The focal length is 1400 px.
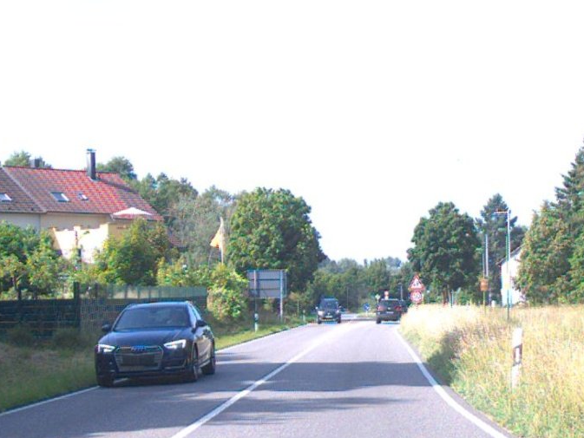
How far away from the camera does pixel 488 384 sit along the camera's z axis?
1900 centimetres

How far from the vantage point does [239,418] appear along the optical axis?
17055 millimetres

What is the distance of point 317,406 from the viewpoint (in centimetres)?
1894

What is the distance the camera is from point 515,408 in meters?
16.5

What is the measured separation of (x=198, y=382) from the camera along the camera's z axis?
1003 inches
